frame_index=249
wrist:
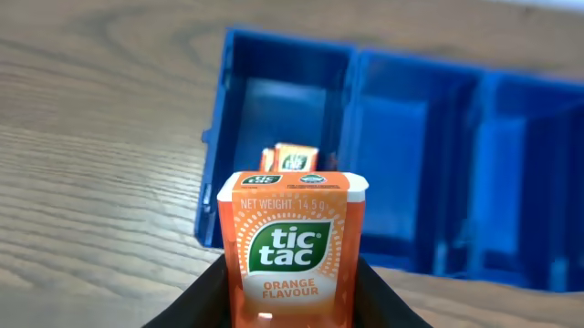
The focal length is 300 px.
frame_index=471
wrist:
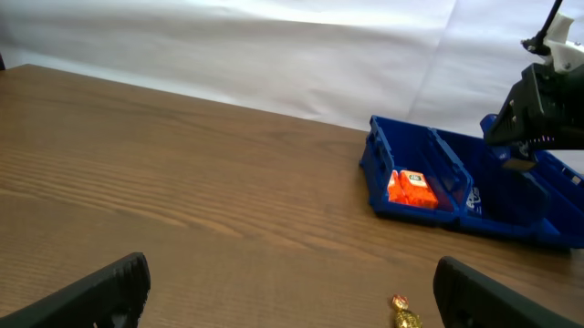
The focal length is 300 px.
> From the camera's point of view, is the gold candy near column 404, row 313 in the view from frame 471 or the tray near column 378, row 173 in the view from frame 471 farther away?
the tray
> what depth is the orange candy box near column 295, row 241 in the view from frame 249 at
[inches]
3.2 inches
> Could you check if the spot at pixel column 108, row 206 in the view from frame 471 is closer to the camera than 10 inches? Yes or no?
no
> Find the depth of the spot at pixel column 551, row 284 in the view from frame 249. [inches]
9.5 inches
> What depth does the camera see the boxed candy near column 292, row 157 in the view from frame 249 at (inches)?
10.1 inches
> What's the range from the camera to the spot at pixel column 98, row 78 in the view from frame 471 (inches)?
24.1 inches
